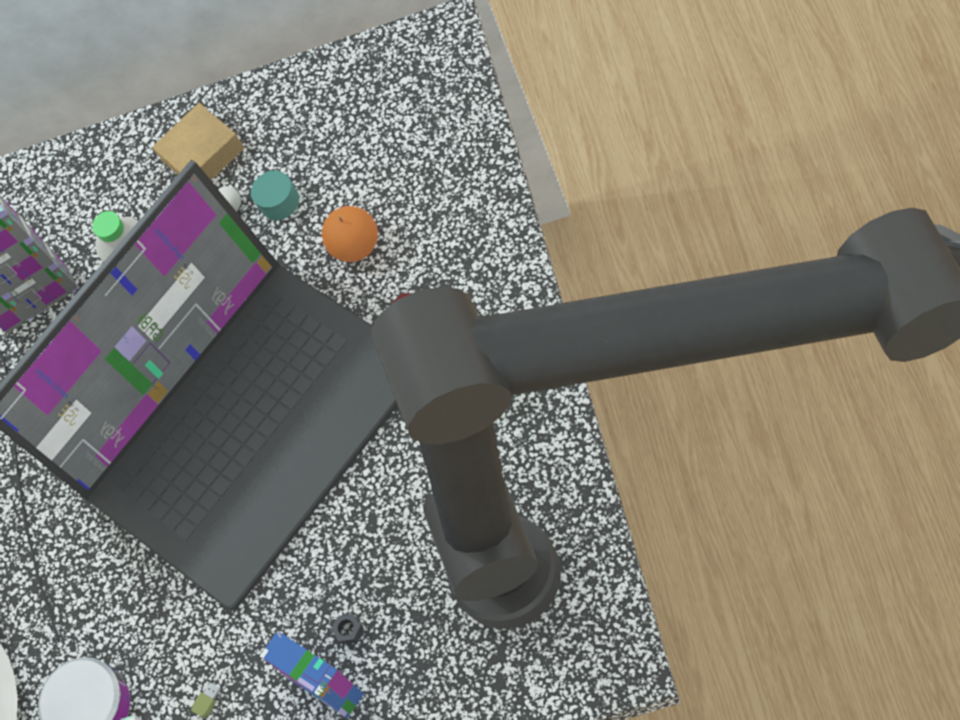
Q: the depth at the laptop near (200, 392)?
A: roughly 1.90 meters
Q: Which of the two, the cylinder near (275, 195) or the box near (312, 674), is further from the camera?
A: the cylinder
Q: How far back from the lens is the nut near (342, 623)?
A: roughly 1.76 meters
Q: Q: distance between the nut near (342, 623) and the spot at (499, 435)?
A: roughly 0.24 meters
Q: Which is the closer of the two, the spot at (244, 631) or the spot at (869, 175)?
A: the spot at (244, 631)
Q: Depth reading at the spot at (137, 534)?
A: roughly 1.84 meters
